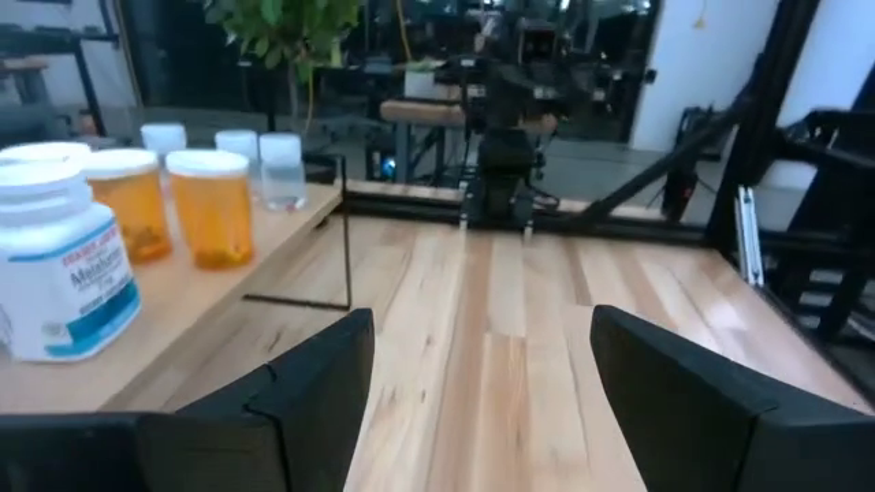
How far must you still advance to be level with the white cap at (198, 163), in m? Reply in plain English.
Along the tool axis, the white cap at (198, 163) sits beyond the tool tip by 0.166 metres.
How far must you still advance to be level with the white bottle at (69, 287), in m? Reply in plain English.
Along the tool axis, the white bottle at (69, 287) sits beyond the tool tip by 0.075 metres.
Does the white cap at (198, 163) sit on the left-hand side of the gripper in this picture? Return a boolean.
True
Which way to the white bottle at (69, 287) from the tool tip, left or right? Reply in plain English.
To grasp the white bottle at (69, 287), the jaws have to slide left.
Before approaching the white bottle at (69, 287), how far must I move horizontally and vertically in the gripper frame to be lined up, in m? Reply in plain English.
To center the white bottle at (69, 287) on the tool axis, the gripper moves 0.171 metres left and 0.024 metres down.
